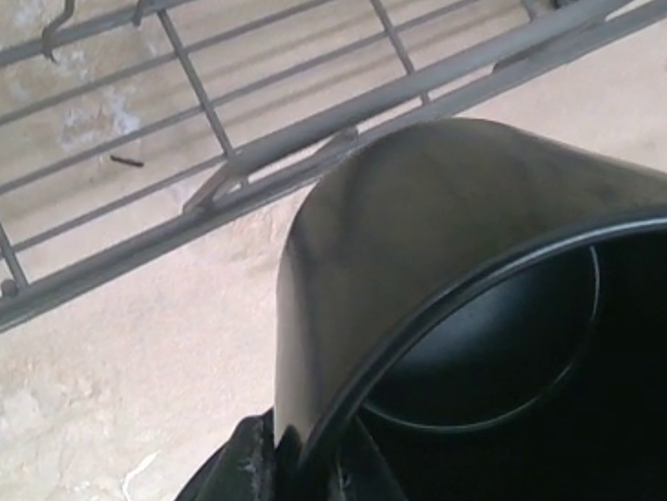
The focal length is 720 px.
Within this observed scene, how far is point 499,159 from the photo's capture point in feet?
0.345

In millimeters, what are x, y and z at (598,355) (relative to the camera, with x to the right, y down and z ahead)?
(60, 23, 167)

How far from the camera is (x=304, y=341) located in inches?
3.72

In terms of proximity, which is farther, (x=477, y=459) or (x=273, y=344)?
(x=273, y=344)

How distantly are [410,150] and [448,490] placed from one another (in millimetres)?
78

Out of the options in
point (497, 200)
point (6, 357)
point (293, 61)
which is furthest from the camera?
point (293, 61)

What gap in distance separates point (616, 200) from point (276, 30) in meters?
0.333

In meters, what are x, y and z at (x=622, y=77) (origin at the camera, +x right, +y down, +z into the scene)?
(0.184, -0.111, 0.458)

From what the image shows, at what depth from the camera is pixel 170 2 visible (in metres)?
0.354

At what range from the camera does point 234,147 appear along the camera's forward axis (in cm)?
36.9

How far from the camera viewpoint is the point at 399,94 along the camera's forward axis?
0.188m

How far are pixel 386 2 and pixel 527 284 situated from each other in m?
0.288

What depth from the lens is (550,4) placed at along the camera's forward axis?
0.441 metres

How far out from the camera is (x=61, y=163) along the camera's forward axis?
33.7cm

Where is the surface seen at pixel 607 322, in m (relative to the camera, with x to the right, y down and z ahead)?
(0.061, 0.016, 0.166)

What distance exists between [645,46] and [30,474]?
440 millimetres

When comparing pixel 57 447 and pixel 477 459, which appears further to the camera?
pixel 57 447

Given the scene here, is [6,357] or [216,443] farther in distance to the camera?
[216,443]

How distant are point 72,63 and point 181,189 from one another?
0.277ft

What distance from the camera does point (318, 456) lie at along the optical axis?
0.079m

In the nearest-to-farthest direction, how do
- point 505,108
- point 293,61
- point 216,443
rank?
point 216,443 < point 293,61 < point 505,108

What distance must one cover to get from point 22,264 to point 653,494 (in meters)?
0.280

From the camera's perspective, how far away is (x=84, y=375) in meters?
0.329
